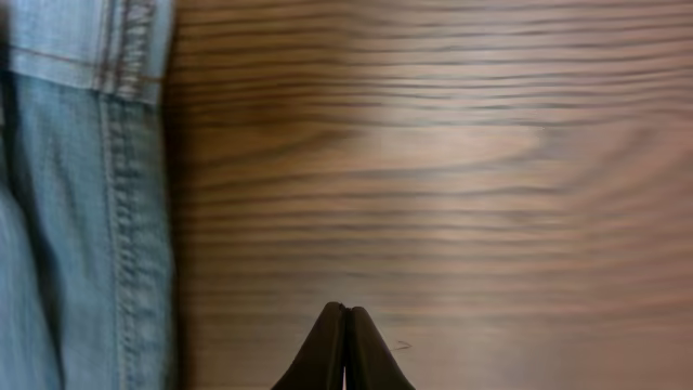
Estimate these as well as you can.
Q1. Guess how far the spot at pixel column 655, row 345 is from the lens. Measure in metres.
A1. 0.16 metres

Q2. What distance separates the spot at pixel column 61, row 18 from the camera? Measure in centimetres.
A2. 14 centimetres

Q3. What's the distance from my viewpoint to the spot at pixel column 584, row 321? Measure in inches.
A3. 6 inches

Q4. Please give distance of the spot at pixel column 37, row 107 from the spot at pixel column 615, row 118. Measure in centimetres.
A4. 24 centimetres

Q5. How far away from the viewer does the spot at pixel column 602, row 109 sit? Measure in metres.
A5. 0.14 metres

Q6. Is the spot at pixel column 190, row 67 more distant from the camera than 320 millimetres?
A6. no

